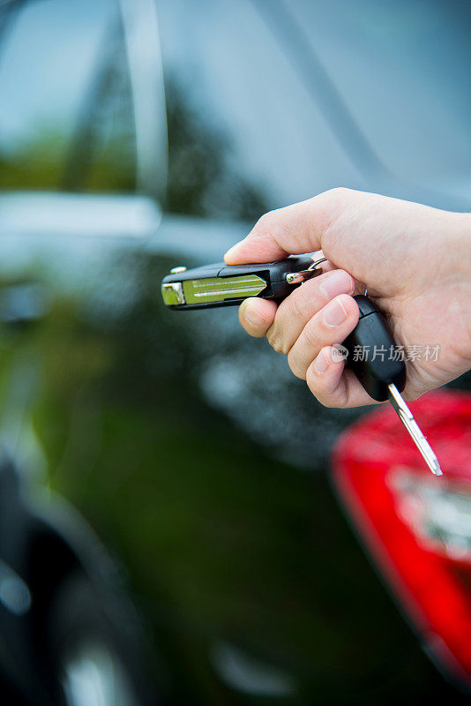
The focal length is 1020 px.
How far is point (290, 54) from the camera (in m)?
0.54
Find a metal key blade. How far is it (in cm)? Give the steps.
Pixel: (414, 430)
Opposite edges: (389, 385), (439, 475)
Span in pixels = √((439 - 389)² + (475 - 385)²) = 103 px
Actual span ≈ 4.4 cm
Distance from the camera = focal length · actual span / span in pixels = 1020 · 4.4 / 103 = 43.6 cm
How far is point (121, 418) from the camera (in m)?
0.60
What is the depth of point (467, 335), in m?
0.47
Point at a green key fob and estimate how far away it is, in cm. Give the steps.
Pixel: (235, 283)
Opposite edges: (163, 292), (320, 271)
Span in pixels = √((320 - 163)² + (292 - 271)²) = 158 px
Actual span ≈ 7.2 cm
Distance from the camera = focal length · actual span / span in pixels = 1020 · 7.2 / 158 = 46.5 cm
